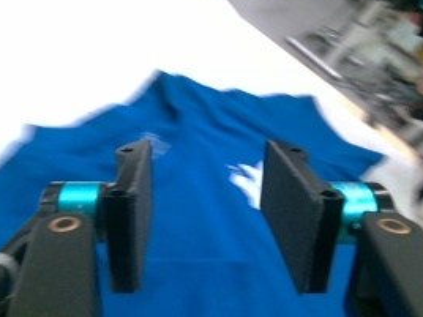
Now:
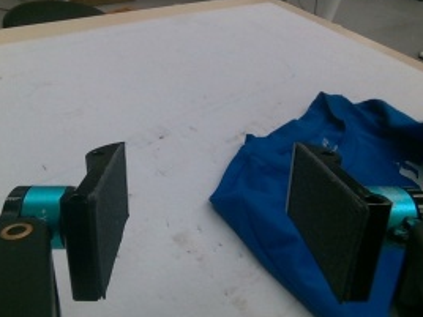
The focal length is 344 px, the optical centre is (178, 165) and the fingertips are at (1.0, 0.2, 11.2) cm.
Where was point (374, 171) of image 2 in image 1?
[205, 175]
